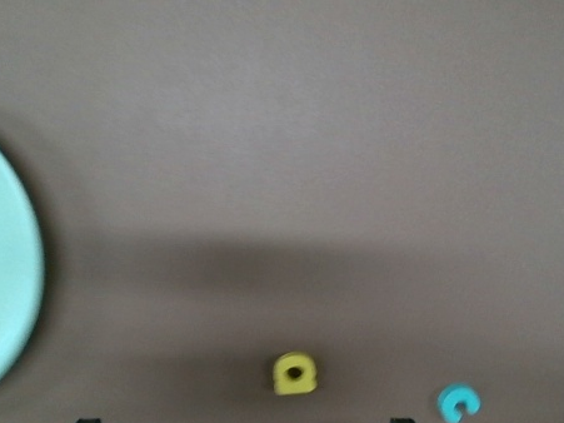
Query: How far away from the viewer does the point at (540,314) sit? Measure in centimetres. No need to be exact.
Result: 31
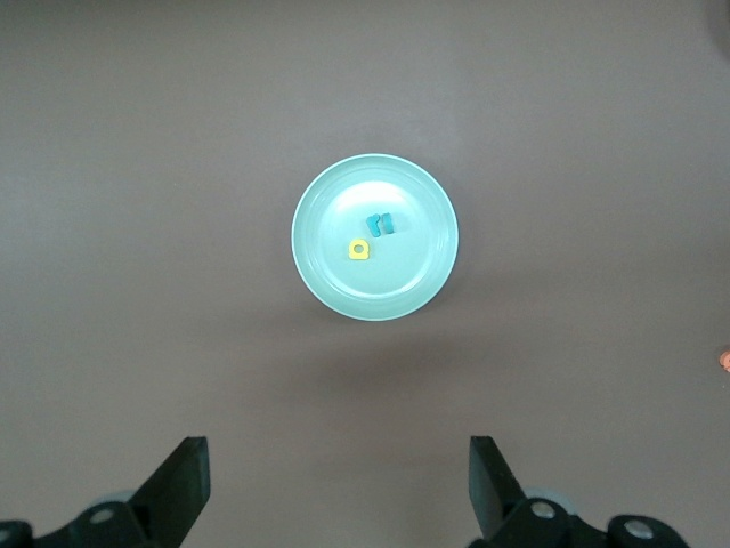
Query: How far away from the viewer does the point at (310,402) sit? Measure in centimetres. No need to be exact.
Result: 59
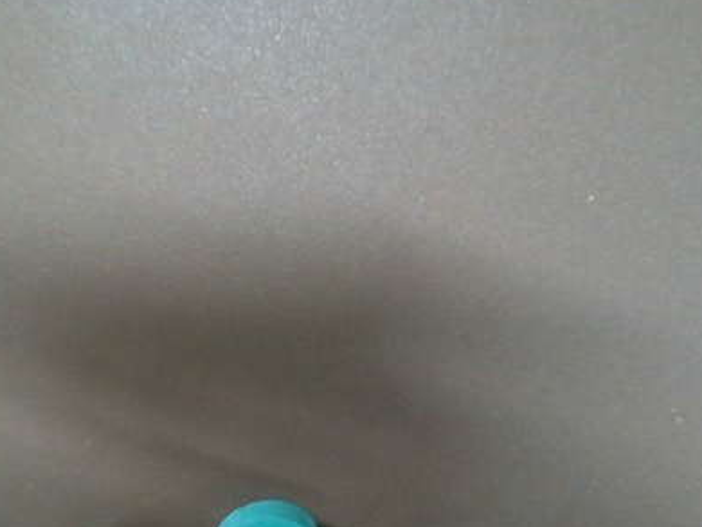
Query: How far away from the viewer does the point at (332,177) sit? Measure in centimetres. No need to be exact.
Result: 14
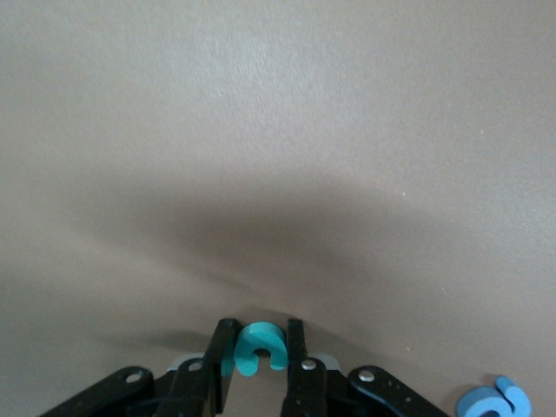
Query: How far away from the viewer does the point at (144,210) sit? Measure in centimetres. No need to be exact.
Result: 15
